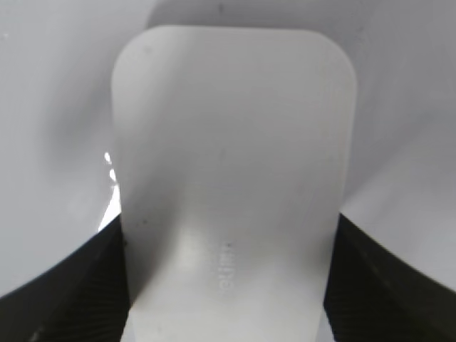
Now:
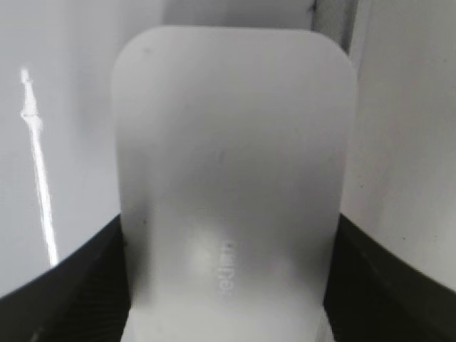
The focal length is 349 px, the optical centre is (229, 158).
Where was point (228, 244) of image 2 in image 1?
moved
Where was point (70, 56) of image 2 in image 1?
[401, 108]
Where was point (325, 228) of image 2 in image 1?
moved
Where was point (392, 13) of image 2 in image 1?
out of view
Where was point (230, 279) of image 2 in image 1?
moved
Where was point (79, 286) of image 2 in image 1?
on the gripper
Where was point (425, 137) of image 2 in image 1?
out of view
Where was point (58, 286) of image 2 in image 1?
on the gripper
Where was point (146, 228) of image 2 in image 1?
moved
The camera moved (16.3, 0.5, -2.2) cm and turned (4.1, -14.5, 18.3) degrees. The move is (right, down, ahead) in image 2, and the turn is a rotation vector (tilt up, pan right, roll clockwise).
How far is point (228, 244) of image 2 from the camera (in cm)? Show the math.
Same point in image 1: it moved, so can't triangulate
Depth by eye: about 9.9 cm
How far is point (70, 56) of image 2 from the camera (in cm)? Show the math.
Same point in image 1: (401, 108)
Lens distortion: small
Without the rotation = (401, 108) rotated by (-4.1, 14.5, -18.3) degrees = (498, 52)
Disparity in x = 498 - 70 = 428 px
Pixels from centre = 498 - 229 = 269 px
Depth = (focal length * move right - pixels from centre * move ahead) / disparity = (349 * 16.3 - 269 * (-2.2)) / 428 = (5688.7 - (-591.8)) / 428 = 6280.5 / 428 = 14.7 cm
